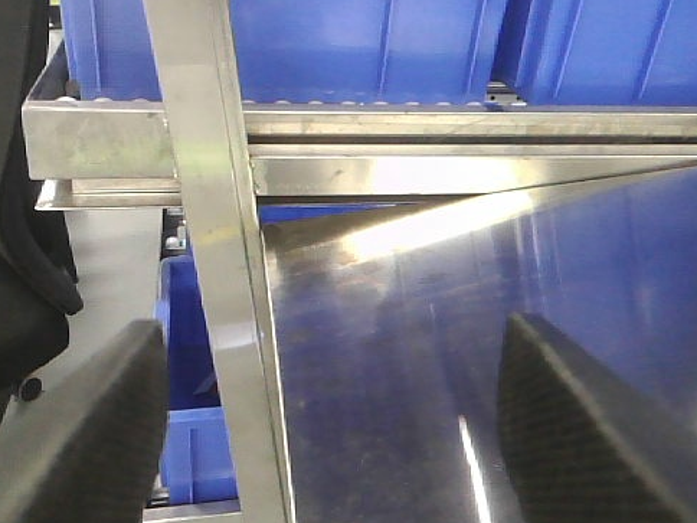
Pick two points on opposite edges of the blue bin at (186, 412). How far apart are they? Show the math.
Real size: about 35.2 cm
Opposite edges: (162, 263), (201, 500)
Size in the image = sqrt((201 - 162)^2 + (500 - 263)^2) = 240 px
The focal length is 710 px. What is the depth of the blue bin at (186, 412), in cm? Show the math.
Distance from the camera = focal length * real size / size in the image = 710 * 35.2 / 240 = 104.1 cm
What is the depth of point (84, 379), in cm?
9.4
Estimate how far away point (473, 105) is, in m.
0.722
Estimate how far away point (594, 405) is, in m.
0.089
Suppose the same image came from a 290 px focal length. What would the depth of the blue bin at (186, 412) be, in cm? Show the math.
Distance from the camera = focal length * real size / size in the image = 290 * 35.2 / 240 = 42.5 cm
